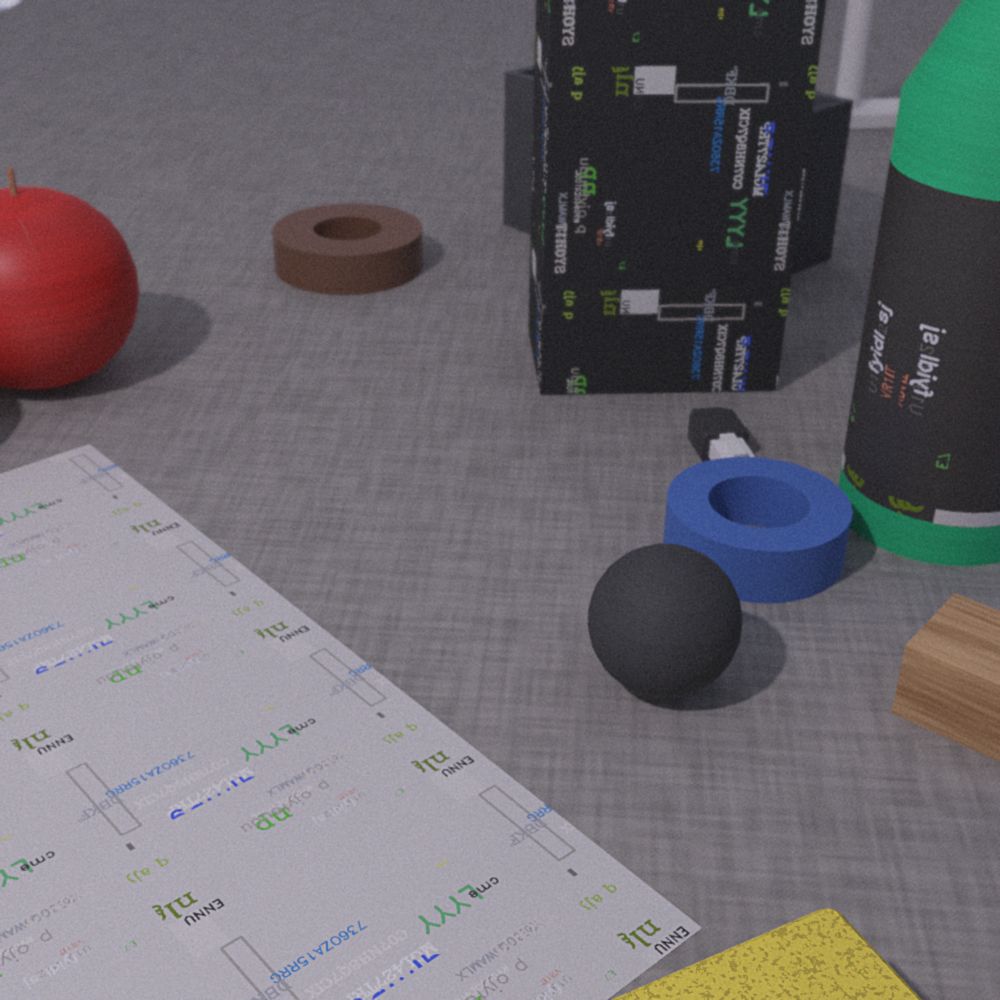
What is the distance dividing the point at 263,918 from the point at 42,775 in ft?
0.258

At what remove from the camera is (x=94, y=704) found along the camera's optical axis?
1.241ft

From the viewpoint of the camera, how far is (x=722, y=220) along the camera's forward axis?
0.508 meters

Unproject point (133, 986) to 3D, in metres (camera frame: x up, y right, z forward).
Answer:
(-0.105, -0.079, 0.298)

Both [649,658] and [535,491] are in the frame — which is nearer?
[649,658]

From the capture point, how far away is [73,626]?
0.409m

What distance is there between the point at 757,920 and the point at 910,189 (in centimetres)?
21.2

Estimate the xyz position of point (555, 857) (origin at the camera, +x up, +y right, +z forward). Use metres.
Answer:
(-0.086, 0.013, 0.332)

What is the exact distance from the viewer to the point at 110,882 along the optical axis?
0.323 metres

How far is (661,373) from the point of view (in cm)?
53.9

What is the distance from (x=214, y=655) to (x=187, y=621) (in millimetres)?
20

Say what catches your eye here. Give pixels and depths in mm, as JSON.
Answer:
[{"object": "ball", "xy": [665, 620], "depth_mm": 358}]

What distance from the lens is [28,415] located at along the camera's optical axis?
523 mm

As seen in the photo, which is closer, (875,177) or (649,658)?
(649,658)

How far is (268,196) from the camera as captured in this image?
2.429ft

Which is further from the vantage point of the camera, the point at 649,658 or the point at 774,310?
the point at 774,310

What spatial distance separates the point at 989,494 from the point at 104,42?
828mm

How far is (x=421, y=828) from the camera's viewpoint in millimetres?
339
